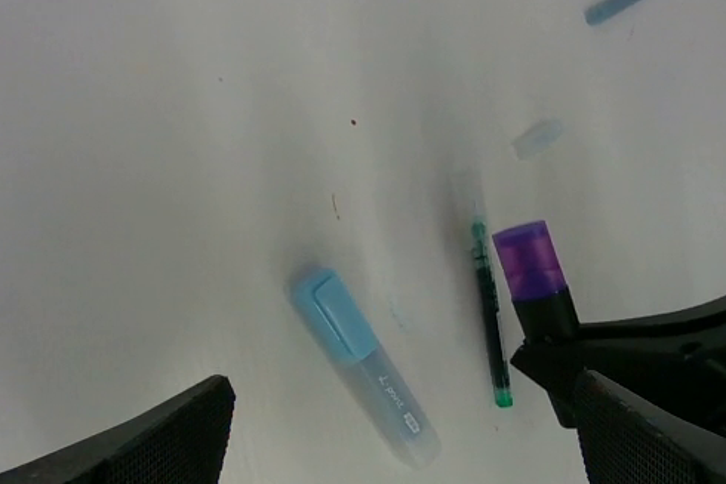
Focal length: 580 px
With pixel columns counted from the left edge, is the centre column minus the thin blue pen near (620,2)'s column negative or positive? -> negative
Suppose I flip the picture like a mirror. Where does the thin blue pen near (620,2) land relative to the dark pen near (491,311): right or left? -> left
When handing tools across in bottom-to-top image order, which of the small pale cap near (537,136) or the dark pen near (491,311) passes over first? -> the dark pen
